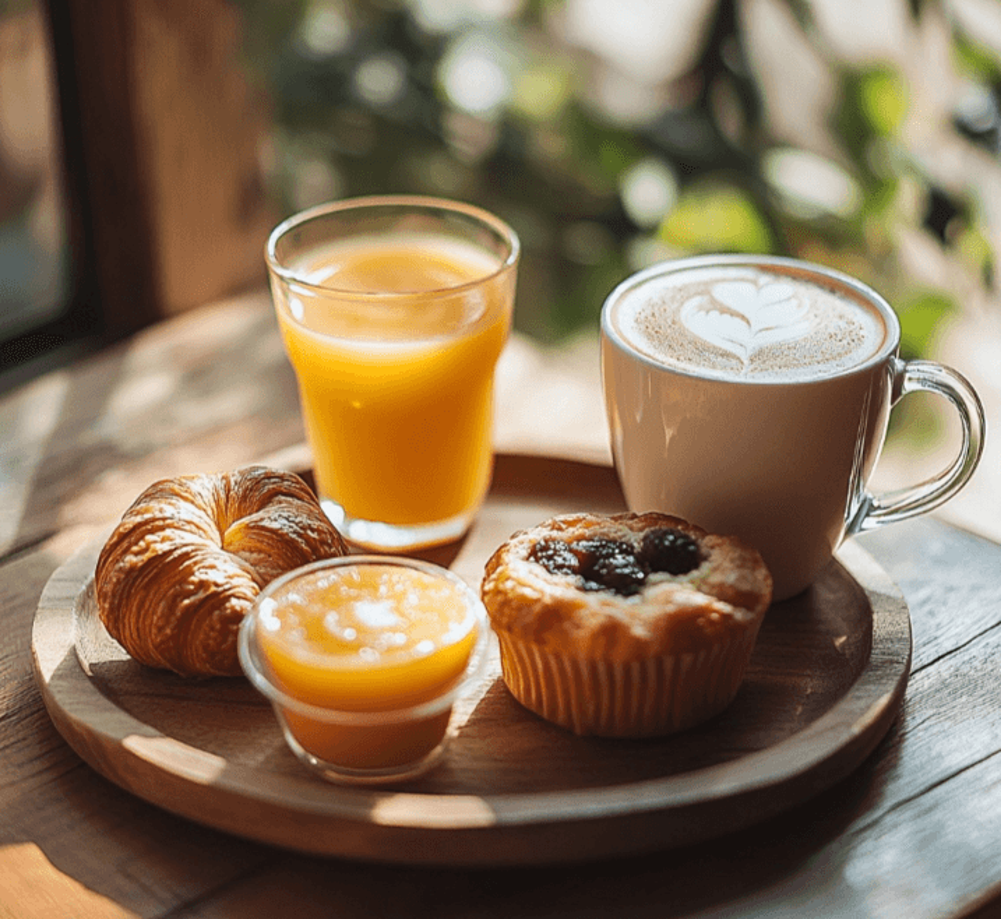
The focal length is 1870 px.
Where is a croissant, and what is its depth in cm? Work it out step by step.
Location: (205, 562)
Edges: (110, 634), (306, 486)
Apparent size = √((306 - 110)² + (634 - 486)²) = 246 px
Physical size ≈ 7.3 cm
Depth = focal length × physical size / apparent size = 1870 × 7.3 / 246 = 55.5 cm
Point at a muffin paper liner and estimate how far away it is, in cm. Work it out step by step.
Location: (624, 687)
Edges: (510, 687), (739, 685)
Apparent size = √((739 - 510)² + (687 - 685)²) = 229 px
Physical size ≈ 6.5 cm
Depth = focal length × physical size / apparent size = 1870 × 6.5 / 229 = 53.1 cm
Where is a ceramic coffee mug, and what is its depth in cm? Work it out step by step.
Location: (767, 404)
Edges: (602, 320), (951, 496)
Apparent size = √((951 - 602)² + (496 - 320)²) = 391 px
Physical size ≈ 12.3 cm
Depth = focal length × physical size / apparent size = 1870 × 12.3 / 391 = 58.8 cm
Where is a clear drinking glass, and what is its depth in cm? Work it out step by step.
Location: (395, 356)
Edges: (387, 197), (406, 546)
Apparent size = √((406 - 387)² + (546 - 197)²) = 350 px
Physical size ≈ 11.9 cm
Depth = focal length × physical size / apparent size = 1870 × 11.9 / 350 = 63.6 cm
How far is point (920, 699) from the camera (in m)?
0.560
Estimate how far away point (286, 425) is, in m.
0.736
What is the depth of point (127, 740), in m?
0.510
